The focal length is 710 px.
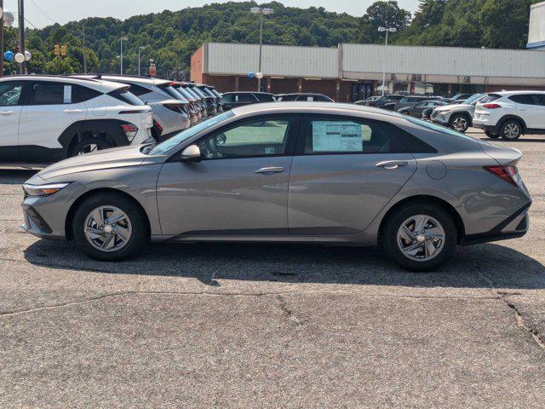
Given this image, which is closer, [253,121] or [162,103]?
[253,121]

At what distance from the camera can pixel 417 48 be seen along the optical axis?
65.1 metres

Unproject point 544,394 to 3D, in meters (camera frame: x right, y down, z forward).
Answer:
(1.52, 1.06, 3.97)

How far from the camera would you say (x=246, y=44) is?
65.5 m

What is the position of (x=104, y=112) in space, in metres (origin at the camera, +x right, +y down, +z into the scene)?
(-2.64, -1.45, 11.19)

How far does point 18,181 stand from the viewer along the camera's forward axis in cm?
1141

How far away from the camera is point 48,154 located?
11.2 metres

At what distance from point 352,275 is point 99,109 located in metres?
6.41

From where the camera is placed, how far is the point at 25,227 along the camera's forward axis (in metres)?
6.67

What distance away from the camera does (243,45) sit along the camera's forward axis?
65.7m

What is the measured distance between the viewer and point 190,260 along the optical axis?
21.8 ft

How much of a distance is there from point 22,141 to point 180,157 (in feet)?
19.3

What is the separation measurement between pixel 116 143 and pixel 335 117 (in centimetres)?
566

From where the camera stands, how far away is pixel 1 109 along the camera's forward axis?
37.1 ft

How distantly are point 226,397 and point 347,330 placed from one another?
4.19 ft

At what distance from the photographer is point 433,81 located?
213ft

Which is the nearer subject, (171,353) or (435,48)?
(171,353)

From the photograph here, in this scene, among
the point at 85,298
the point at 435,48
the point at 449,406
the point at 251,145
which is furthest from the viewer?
the point at 435,48

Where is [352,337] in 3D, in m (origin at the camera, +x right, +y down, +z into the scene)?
(0.53, 0.88, 4.71)

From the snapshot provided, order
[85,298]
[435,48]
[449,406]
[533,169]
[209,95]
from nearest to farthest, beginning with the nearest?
[449,406], [85,298], [533,169], [209,95], [435,48]

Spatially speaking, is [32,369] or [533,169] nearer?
[32,369]

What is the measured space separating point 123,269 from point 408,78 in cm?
6139

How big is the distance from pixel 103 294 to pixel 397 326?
88.5 inches
